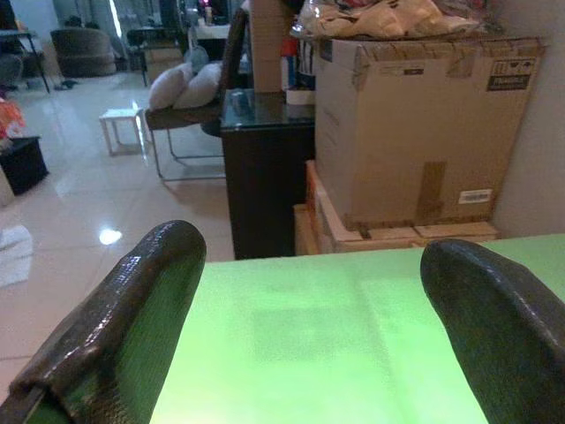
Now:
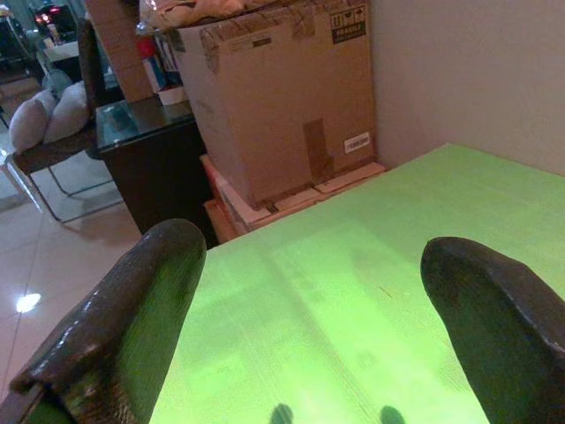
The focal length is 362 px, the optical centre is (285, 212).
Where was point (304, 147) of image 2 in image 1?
[417, 185]
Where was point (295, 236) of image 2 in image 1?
[390, 272]
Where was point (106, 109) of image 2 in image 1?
[235, 92]
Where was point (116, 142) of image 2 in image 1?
[237, 126]
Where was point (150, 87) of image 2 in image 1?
[280, 83]
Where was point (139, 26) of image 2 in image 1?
[294, 28]
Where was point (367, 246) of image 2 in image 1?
hidden
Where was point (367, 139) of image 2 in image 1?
[487, 196]
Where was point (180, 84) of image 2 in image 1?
[311, 88]
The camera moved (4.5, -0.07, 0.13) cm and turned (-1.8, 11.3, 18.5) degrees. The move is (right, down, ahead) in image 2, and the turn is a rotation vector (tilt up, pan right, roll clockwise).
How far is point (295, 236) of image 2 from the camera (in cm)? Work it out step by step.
In image 1: (390, 272)
Lens distortion: small
With the camera's turn undone = (390, 272) rotated by (1.8, -11.3, -18.5) degrees = (328, 235)
Disparity in x = 328 − 295 = 33 px
Pixels from centre = 328 − 285 = 43 px
Depth = (focal length × move right − pixels from centre × move ahead) / disparity = (362 × 4.5 − 43 × 0.13) / 33 = (1629 − 5.59) / 33 = 1623.41 / 33 = 49.2 cm
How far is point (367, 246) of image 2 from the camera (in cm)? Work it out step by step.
In image 1: hidden, so can't triangulate
Depth ≈ 43.9 cm
